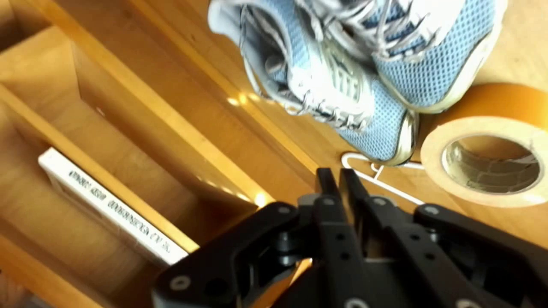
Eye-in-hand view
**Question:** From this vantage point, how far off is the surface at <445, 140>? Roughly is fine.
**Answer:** 0.30 m.

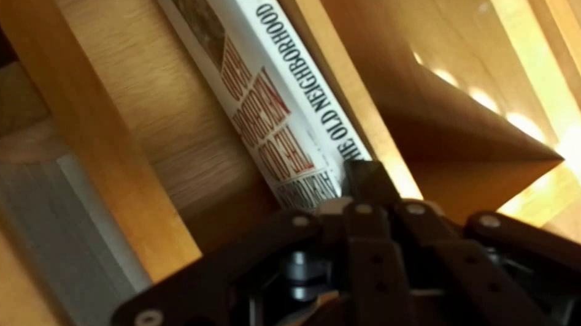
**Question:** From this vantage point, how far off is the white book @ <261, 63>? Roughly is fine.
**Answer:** 0.18 m.

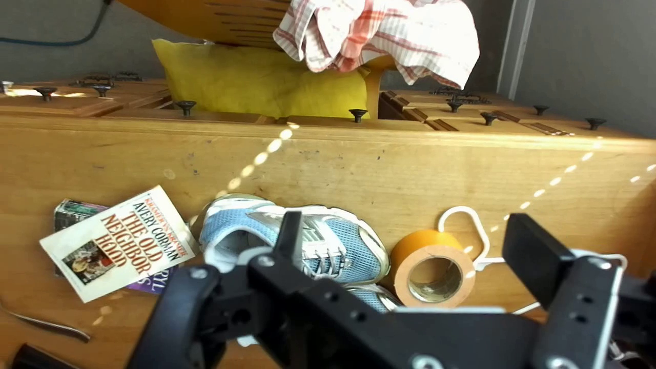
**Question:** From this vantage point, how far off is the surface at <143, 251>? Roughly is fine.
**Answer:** 0.51 m.

